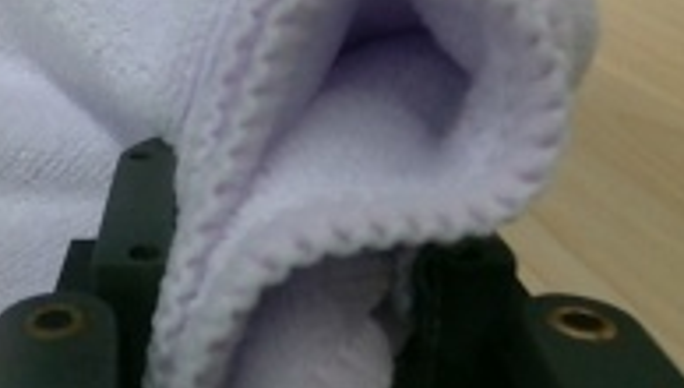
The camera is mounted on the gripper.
I need the depth offset of the point at column 590, row 121 relative to the point at column 156, row 312, please. Round it. Seen from the camera, the point at column 590, row 121 lies further off than the point at column 156, row 312 by about 0.21 m.
closer one? the point at column 333, row 343 / the point at column 5, row 65 Looking at the point at column 333, row 343 and the point at column 5, row 65, the camera sits closer to the point at column 333, row 343.
quick q: the point at column 618, row 8 farther from cam than the point at column 449, row 248? yes
